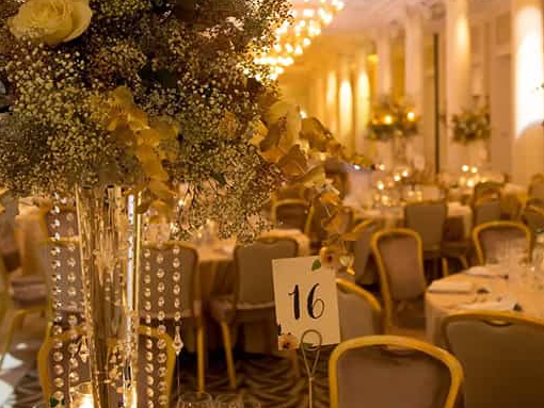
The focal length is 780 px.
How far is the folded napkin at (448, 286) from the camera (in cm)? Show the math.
Endpoints: (428, 286), (473, 286)
Actual span ~ 24.8 cm
Span in the image = 473 - 428 = 45 px
Depth = focal length * actual span / span in the image = 780 * 24.8 / 45 = 429.9 cm
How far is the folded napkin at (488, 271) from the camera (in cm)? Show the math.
Endpoints: (465, 271), (507, 271)
Actual span ~ 25.1 cm
Span in the image = 507 - 465 = 42 px
Depth = focal length * actual span / span in the image = 780 * 25.1 / 42 = 466.1 cm
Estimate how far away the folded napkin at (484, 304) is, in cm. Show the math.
Endpoints: (460, 304), (517, 304)
Actual span ~ 27.4 cm
Span in the image = 517 - 460 = 57 px
Depth = focal length * actual span / span in the image = 780 * 27.4 / 57 = 374.9 cm
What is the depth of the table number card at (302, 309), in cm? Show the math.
Endpoints: (300, 256), (300, 347)
Actual span ~ 16.5 cm
Span in the image = 347 - 256 = 91 px
Depth = focal length * actual span / span in the image = 780 * 16.5 / 91 = 141.4 cm
